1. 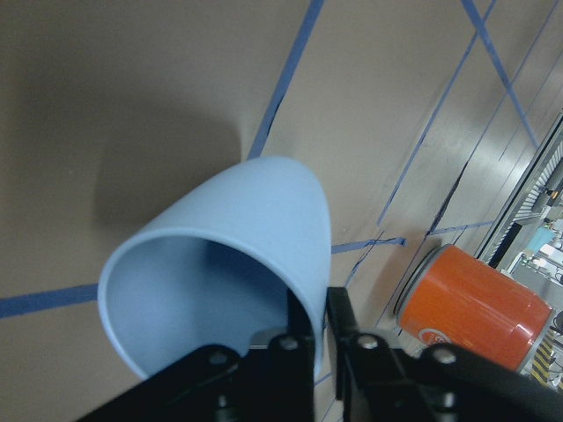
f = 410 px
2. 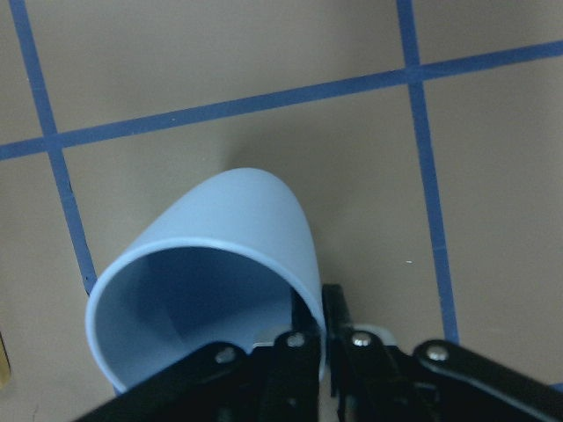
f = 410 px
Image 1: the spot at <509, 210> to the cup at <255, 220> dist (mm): 1228
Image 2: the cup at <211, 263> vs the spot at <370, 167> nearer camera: cup at <211, 263>
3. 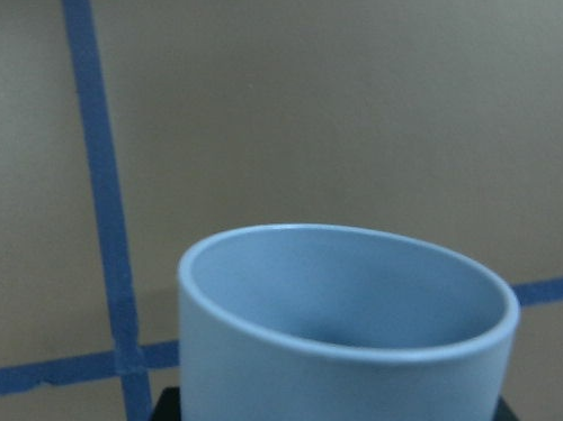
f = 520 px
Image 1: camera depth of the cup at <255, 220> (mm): 141
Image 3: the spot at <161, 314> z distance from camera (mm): 204
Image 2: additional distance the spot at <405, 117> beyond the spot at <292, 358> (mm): 162
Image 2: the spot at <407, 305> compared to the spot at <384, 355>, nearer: spot at <384, 355>
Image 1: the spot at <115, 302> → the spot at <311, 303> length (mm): 72
